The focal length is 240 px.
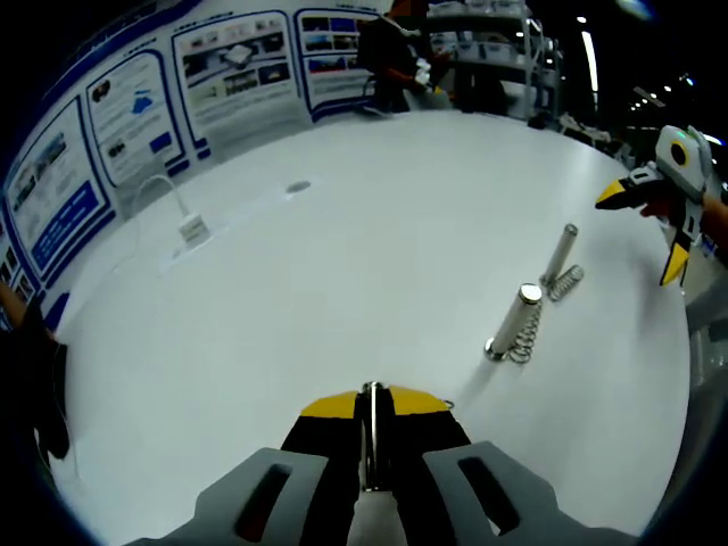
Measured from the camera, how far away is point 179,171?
4.179 feet

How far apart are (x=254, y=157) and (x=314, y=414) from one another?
0.731 meters

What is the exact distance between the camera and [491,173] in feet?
1.116

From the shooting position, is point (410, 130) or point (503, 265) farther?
point (410, 130)

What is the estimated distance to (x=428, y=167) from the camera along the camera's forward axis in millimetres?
361

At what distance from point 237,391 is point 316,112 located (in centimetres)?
224.4

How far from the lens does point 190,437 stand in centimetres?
10.3

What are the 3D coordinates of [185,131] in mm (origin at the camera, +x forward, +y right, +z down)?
(1139, -1328, -1079)

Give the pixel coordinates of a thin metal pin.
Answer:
[371,425]

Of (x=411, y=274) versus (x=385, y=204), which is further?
(x=385, y=204)

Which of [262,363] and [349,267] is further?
[349,267]

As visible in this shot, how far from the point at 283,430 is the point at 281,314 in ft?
0.286

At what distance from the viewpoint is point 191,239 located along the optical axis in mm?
254

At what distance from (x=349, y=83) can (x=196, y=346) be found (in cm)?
242.5

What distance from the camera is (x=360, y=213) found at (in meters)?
0.267

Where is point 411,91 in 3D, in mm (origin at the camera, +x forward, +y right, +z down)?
(1035, 243, -1044)

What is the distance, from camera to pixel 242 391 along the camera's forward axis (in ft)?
0.428

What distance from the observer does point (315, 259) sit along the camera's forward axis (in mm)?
215
